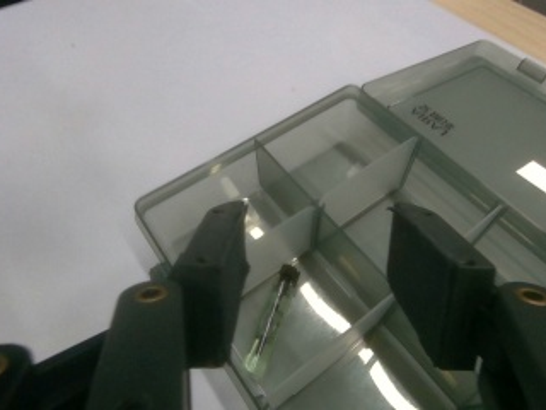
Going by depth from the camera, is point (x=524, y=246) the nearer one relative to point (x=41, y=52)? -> yes
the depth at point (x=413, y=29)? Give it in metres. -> 0.293
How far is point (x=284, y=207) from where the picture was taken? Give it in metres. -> 0.197
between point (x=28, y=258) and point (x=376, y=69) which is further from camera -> point (x=376, y=69)
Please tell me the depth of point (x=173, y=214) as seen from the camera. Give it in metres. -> 0.176
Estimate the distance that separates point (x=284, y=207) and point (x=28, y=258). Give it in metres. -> 0.136
